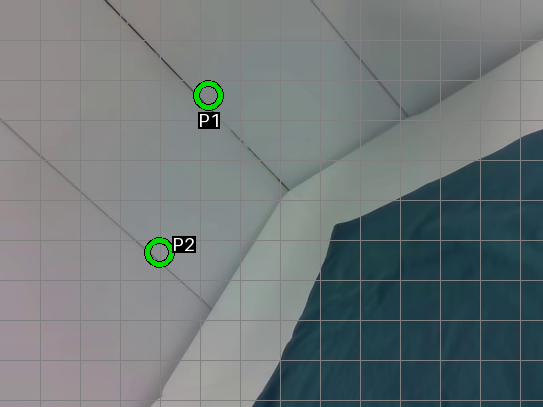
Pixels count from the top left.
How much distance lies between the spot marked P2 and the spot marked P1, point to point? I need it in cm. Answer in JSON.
{"answer_cm": 38}

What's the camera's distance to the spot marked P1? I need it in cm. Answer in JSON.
{"answer_cm": 117}

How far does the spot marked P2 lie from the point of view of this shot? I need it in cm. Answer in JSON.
{"answer_cm": 103}

